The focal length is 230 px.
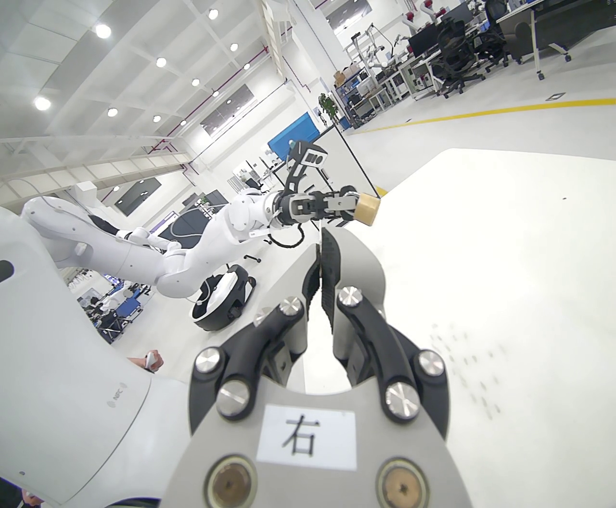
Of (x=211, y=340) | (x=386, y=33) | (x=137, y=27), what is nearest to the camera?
(x=211, y=340)

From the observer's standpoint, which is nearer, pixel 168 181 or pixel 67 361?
pixel 67 361

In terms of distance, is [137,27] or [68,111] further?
[68,111]

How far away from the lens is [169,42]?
352.5 cm

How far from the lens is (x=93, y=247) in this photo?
468mm

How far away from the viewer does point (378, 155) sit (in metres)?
3.75

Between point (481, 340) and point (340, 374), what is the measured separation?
200 millimetres

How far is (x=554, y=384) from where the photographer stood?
0.19m

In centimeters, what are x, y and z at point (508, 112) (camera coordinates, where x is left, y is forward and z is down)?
(-190.1, 211.5, -121.2)

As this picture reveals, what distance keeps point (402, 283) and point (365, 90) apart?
20.789ft

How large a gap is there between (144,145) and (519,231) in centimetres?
720.9

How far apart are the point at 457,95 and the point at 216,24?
14.241 ft

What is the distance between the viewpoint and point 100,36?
2.57m

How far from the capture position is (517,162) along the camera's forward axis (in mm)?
442

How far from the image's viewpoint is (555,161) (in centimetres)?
37.7

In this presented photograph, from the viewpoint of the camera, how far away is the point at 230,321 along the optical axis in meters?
2.27

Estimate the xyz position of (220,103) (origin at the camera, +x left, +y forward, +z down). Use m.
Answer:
(2.359, 5.906, -3.554)

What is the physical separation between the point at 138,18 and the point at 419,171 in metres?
4.33

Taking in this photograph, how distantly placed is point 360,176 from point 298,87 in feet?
16.16

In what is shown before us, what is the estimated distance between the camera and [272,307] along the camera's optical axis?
0.09 meters

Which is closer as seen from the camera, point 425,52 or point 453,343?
point 453,343

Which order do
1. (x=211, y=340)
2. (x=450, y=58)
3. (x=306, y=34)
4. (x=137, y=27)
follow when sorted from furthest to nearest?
1. (x=306, y=34)
2. (x=450, y=58)
3. (x=137, y=27)
4. (x=211, y=340)

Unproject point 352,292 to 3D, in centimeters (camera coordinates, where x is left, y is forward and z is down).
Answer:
(-1.6, 8.7, 2.0)
